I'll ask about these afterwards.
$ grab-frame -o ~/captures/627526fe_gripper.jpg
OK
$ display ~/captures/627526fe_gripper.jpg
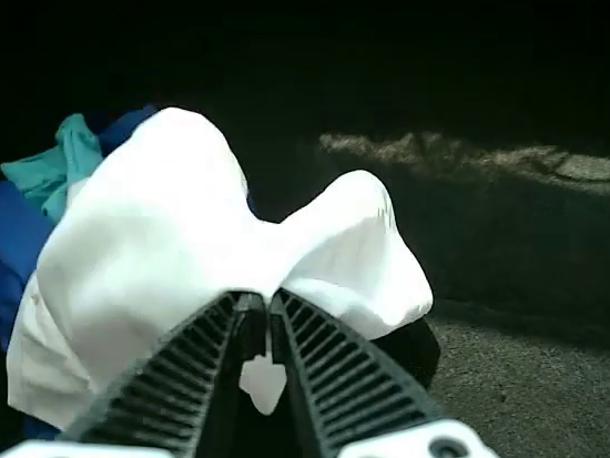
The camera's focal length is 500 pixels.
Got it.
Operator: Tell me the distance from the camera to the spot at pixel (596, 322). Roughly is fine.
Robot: 0.32 m
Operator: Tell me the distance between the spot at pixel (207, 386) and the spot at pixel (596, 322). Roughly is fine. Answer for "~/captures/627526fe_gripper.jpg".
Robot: 0.31 m
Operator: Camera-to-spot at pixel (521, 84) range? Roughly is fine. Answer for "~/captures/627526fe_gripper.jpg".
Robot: 0.35 m
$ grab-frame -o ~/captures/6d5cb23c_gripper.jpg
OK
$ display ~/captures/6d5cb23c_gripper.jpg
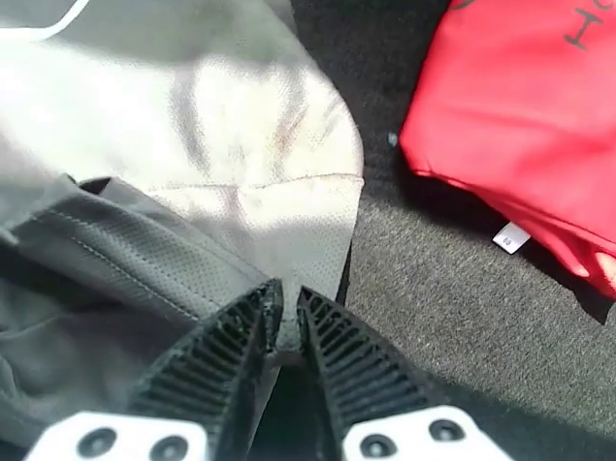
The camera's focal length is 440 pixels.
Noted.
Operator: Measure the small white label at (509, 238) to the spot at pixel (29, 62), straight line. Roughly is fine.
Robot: 0.26 m
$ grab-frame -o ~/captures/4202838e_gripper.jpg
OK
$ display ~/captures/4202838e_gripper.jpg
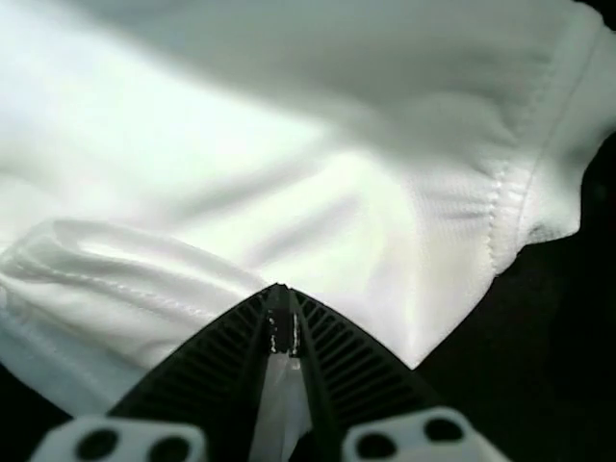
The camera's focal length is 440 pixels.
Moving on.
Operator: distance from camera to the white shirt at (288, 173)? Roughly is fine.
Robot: 0.15 m
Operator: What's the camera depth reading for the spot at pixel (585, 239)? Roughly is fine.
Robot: 0.16 m
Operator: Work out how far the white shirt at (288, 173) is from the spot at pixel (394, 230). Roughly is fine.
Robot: 0.04 m
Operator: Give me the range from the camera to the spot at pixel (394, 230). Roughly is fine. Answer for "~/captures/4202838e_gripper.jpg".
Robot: 0.15 m
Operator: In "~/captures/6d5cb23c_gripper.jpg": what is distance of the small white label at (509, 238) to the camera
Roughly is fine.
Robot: 0.25 m
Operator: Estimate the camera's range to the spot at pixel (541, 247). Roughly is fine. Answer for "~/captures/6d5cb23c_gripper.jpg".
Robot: 0.25 m
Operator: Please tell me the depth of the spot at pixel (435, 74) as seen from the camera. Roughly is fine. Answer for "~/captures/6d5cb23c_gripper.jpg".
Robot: 0.22 m
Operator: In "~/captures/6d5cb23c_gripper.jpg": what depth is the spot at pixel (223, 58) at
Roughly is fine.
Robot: 0.20 m
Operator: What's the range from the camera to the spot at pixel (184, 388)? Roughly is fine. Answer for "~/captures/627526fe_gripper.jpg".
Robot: 0.09 m
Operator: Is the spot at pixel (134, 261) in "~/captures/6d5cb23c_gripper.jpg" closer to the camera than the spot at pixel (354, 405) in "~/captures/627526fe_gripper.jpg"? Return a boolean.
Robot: false
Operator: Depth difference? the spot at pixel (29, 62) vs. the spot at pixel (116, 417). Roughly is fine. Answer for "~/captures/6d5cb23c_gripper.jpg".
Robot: 0.13 m
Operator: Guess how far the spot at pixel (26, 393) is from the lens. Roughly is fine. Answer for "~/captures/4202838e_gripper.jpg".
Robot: 0.16 m
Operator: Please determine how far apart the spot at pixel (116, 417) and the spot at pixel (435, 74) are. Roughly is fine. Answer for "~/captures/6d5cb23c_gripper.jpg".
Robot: 0.21 m
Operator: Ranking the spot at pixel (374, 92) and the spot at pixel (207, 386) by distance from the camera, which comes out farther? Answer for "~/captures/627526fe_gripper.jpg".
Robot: the spot at pixel (374, 92)
